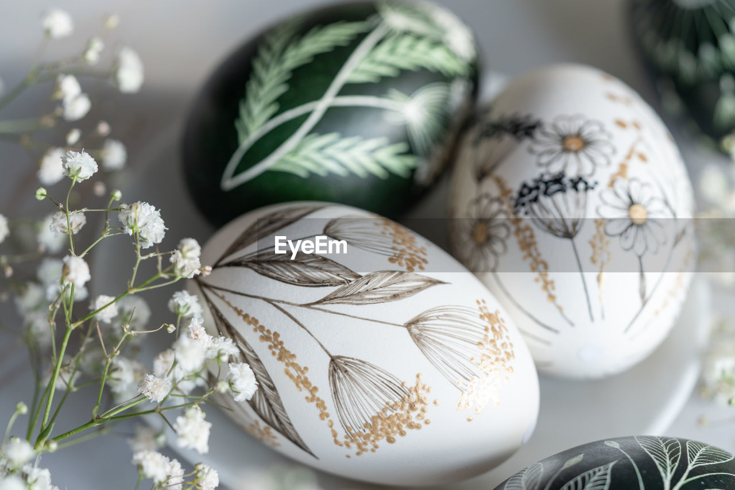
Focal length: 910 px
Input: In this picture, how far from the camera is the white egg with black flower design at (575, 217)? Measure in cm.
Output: 14.9
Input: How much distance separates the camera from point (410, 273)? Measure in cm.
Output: 14.0
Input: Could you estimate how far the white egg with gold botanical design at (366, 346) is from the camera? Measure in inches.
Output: 5.3
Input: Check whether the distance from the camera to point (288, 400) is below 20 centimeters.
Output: yes
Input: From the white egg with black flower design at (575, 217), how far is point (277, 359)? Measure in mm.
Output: 54
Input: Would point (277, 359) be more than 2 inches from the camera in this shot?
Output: yes
